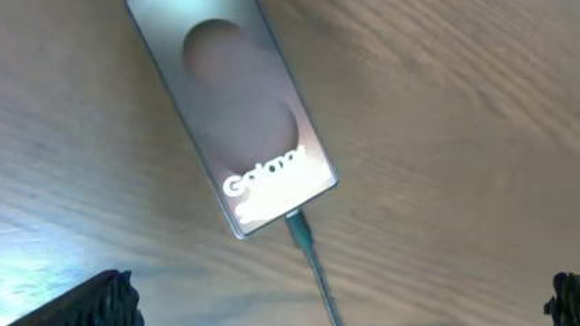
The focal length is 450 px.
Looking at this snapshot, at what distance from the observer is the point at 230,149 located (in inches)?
11.54

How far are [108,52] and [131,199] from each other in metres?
0.087

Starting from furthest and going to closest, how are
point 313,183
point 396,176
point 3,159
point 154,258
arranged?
point 396,176 → point 313,183 → point 154,258 → point 3,159

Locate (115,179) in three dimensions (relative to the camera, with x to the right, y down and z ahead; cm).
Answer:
(-9.9, 0.9, 27.9)

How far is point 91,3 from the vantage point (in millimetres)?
274

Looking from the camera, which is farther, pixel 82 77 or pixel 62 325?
pixel 82 77

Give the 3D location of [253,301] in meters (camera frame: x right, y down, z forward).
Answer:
(-0.023, 0.090, 0.308)

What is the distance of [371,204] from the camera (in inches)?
13.22

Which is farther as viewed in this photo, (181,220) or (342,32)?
(342,32)

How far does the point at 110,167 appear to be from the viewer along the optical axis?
0.278 m

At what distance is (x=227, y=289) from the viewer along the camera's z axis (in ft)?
0.990

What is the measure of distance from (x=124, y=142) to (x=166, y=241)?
0.210 ft

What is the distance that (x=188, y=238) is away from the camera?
294 millimetres

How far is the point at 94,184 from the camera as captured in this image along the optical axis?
27.6 centimetres

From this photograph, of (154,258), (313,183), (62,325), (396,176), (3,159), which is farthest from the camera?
(396,176)

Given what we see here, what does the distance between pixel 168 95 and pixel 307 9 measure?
0.371ft

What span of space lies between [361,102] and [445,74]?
0.274 ft

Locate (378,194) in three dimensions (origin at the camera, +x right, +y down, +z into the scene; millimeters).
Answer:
(67, 24, 338)

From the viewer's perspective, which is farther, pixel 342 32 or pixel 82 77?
pixel 342 32

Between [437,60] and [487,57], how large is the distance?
56 mm

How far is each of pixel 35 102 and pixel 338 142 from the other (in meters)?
0.184

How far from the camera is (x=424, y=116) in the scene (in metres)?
0.351

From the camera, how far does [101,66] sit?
0.276 meters
